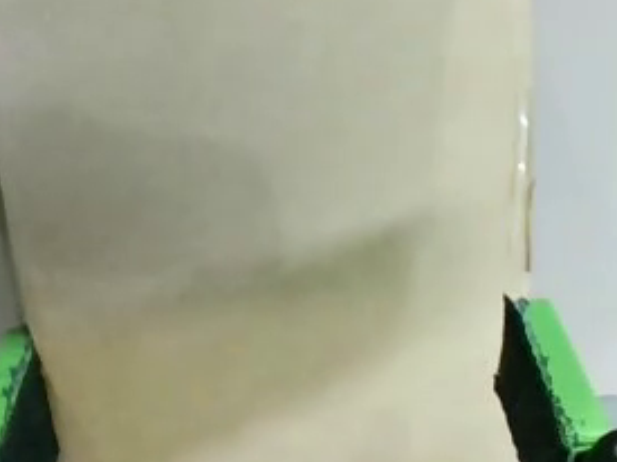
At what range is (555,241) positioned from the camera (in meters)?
0.340

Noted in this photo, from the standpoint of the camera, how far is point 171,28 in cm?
13.0

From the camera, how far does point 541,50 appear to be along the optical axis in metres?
0.308

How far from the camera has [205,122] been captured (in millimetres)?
137
